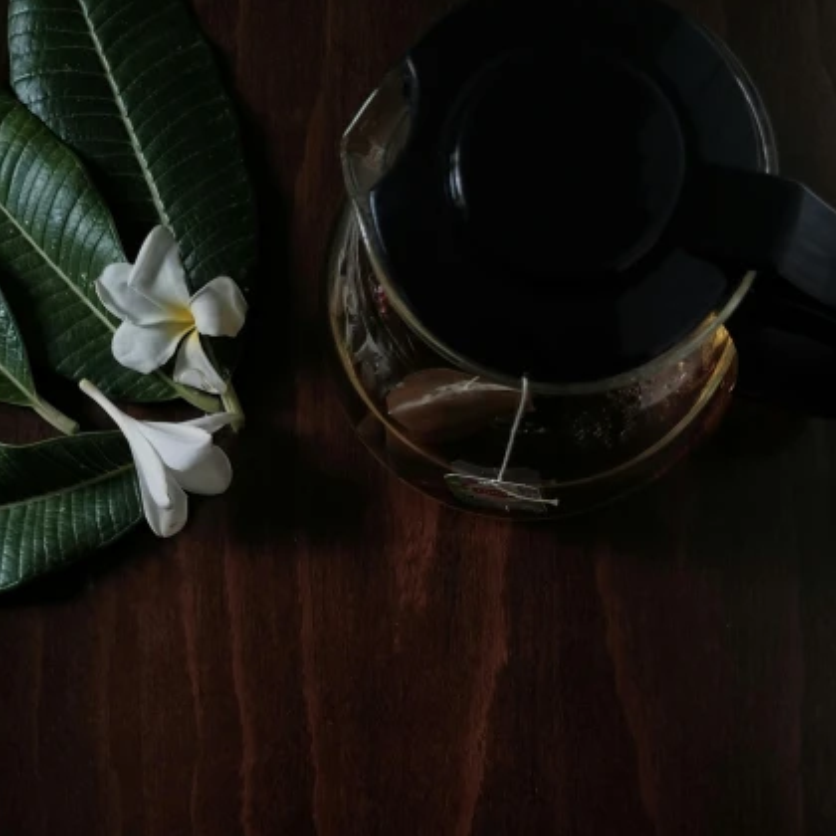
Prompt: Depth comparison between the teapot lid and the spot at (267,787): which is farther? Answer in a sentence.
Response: The spot at (267,787) is the farther one.

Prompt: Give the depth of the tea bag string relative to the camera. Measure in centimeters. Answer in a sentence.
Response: I'd estimate 74.7 cm.

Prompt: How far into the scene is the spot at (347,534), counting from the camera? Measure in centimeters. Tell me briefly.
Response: About 81.4 cm from the camera.

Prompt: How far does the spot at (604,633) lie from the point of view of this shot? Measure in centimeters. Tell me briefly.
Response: 81.1 cm.

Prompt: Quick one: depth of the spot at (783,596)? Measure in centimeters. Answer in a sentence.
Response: It's 81.2 cm away.

